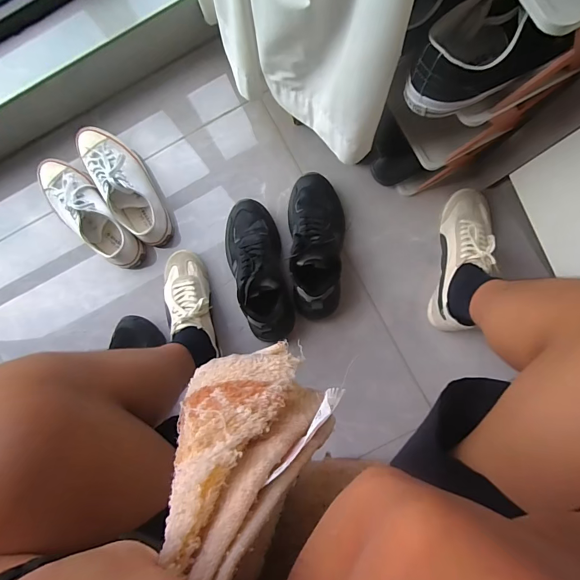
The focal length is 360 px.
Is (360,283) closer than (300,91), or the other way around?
(300,91)

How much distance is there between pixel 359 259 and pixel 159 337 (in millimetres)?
473

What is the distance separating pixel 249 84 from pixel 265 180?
0.663 feet

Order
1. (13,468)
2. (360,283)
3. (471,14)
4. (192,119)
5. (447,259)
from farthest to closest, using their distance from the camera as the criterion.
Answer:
(192,119)
(360,283)
(447,259)
(471,14)
(13,468)

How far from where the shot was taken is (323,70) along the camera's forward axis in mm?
544

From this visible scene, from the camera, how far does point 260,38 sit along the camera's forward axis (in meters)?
0.554

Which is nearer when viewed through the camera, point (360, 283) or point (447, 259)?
point (447, 259)

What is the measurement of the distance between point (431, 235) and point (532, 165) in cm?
22.1

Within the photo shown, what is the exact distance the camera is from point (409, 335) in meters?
0.780

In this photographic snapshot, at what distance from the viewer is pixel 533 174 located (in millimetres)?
643

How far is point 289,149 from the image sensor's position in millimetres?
817

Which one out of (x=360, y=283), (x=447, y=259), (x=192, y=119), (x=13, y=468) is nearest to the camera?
(x=13, y=468)

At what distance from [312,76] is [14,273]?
93.3cm

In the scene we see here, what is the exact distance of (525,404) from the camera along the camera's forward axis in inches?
11.10

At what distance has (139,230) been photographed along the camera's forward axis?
78.9 cm

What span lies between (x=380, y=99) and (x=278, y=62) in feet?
0.675

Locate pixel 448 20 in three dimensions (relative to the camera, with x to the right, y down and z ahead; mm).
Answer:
(179, -306, 403)

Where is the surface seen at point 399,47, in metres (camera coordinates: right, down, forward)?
(0.120, -0.266, 0.390)

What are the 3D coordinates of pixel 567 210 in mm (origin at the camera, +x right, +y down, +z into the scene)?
(485, -139, 623)

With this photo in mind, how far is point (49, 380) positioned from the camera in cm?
28.4

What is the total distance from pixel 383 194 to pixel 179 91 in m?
0.613

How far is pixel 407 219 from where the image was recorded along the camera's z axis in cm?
79.5

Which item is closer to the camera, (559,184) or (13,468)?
(13,468)
